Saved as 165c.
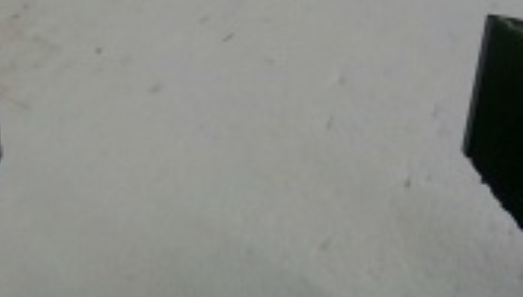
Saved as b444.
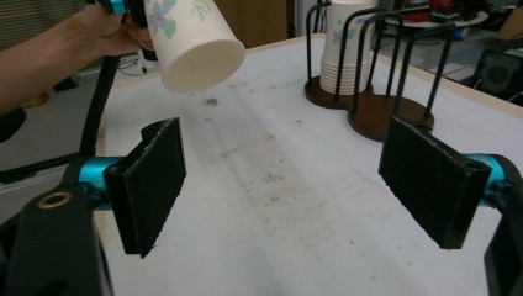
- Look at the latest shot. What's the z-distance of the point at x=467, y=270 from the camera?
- Roughly 0.203 m.
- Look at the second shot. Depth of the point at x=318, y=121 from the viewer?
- Roughly 0.376 m.
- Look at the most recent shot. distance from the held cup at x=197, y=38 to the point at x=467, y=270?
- Roughly 0.262 m.
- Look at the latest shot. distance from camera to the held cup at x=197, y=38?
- Roughly 0.180 m.
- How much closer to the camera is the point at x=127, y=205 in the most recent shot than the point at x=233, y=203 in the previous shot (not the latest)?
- 0.097 m.
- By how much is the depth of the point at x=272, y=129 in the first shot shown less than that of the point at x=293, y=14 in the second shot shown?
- 1.847 m.
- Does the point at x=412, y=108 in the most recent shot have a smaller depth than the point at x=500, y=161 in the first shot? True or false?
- False.
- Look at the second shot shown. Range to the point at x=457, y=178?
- Roughly 0.068 m.
